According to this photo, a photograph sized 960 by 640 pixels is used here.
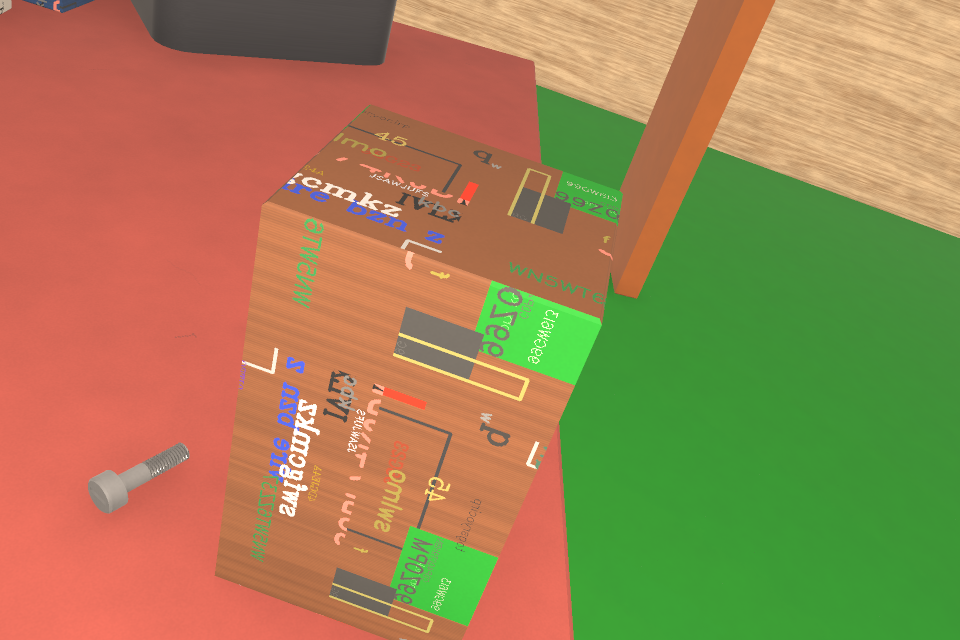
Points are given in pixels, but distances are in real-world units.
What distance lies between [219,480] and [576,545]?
1.212 m

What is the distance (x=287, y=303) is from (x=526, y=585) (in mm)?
132

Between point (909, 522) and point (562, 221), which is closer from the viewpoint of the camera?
point (562, 221)

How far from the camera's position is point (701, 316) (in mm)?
2143

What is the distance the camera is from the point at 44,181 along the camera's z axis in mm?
358

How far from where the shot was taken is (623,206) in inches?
87.72

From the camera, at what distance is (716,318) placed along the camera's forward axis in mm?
2156

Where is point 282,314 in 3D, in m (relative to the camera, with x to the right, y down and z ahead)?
(-0.042, -0.001, 0.172)

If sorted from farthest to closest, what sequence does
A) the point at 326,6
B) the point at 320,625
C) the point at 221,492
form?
the point at 326,6 > the point at 221,492 > the point at 320,625

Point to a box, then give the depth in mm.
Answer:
(406,370), 172 mm

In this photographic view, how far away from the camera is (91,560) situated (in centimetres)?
22.1

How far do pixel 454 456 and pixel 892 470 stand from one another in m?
1.907

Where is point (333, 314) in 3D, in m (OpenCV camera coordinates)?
(-0.031, -0.001, 0.169)

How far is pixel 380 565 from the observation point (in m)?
0.208

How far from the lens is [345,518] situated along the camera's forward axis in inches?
7.94

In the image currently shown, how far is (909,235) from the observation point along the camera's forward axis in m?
3.066

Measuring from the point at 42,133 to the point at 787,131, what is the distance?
3175 millimetres

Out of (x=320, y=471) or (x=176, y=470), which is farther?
(x=176, y=470)
